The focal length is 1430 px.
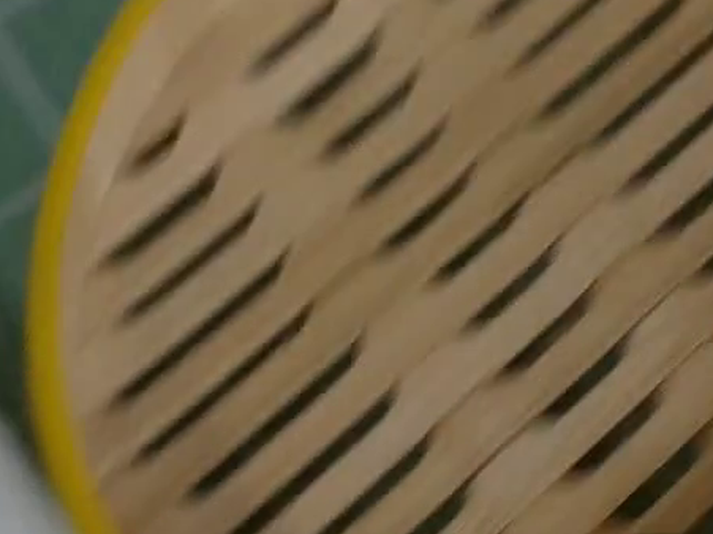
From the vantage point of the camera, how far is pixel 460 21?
0.35m

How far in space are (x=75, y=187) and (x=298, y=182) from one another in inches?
2.39

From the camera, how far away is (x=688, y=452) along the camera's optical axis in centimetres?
32.4

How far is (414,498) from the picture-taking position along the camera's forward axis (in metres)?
0.32

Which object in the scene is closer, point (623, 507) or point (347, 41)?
point (623, 507)

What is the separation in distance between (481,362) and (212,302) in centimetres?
6.3

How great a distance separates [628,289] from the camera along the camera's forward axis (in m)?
0.33

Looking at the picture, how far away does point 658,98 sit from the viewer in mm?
342

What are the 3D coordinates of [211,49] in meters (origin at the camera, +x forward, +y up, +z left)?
(0.343, 0.052, 0.035)

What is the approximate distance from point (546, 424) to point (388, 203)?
0.207 ft

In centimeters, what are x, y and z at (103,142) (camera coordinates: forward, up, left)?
(30.6, 2.6, 5.4)

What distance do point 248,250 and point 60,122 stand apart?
0.233ft

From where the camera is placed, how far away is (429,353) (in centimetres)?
32.6

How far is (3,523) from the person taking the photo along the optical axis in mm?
330

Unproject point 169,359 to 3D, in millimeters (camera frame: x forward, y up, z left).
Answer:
(328, -21, 43)

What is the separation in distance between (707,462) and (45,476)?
0.15 meters

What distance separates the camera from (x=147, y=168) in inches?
13.23

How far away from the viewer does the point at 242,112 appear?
13.40 inches

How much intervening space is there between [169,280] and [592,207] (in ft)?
0.33
